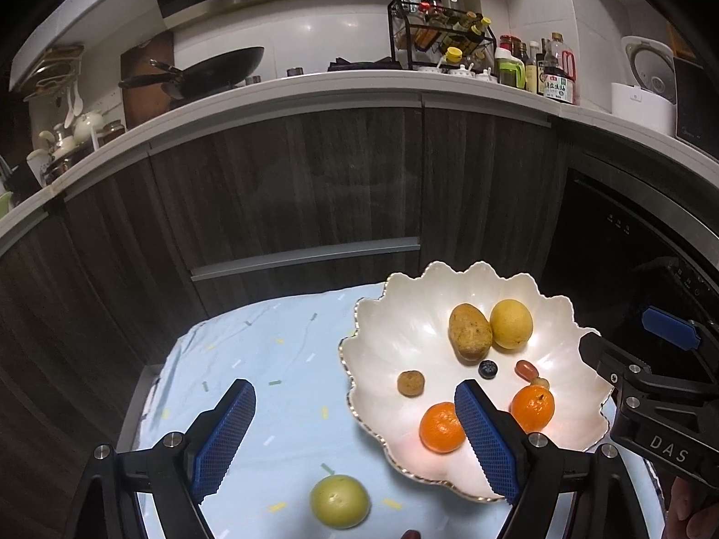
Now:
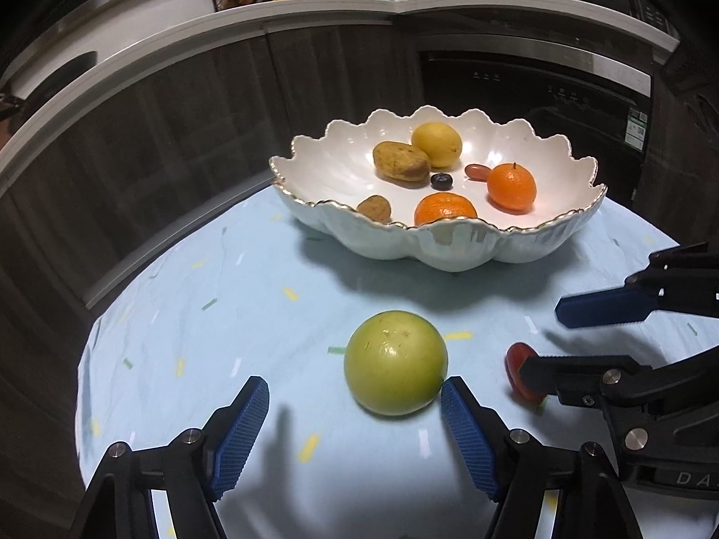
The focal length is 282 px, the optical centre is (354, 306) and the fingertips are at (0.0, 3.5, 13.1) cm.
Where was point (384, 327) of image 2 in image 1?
[335, 490]
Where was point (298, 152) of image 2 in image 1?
[389, 291]
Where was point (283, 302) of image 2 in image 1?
[317, 417]
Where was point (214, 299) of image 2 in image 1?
[279, 380]
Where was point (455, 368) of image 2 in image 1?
[373, 521]
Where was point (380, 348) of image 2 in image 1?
[326, 498]
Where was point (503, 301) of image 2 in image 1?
[437, 501]
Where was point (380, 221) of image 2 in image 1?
[407, 398]
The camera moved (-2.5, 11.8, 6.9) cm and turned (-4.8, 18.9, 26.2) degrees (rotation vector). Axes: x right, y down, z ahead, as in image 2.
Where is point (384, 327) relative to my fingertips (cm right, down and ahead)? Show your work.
Match in image 1: (335, 490)
Lens distortion: too large to triangulate
Depth ≈ 11.4 cm
Right of the camera = (x − centre x) × depth ÷ focal length = (384 − 354) × 11.4 ÷ 282 = 1.2 cm
Down from the camera = (y − centre y) × depth ÷ focal length = (327 − 306) × 11.4 ÷ 282 = 0.8 cm
Offset = (right, down, depth) − fingertips = (1.2, 0.8, 11.4) − (0.0, 3.5, 13.1) = (1.2, -2.7, -1.7) cm
Between the fingers? no
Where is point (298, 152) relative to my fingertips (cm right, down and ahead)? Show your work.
Match in image 1: (389, 291)
Lens distortion: too large to triangulate
Depth ≈ 24.3 cm
Right of the camera ≈ -5.5 cm
Down from the camera ≈ -15.2 cm
Offset = (right, down, depth) − fingertips = (-5.5, -15.2, 24.3) − (0.0, 3.5, 13.1) = (-5.5, -18.7, 11.2) cm
Between the fingers? no
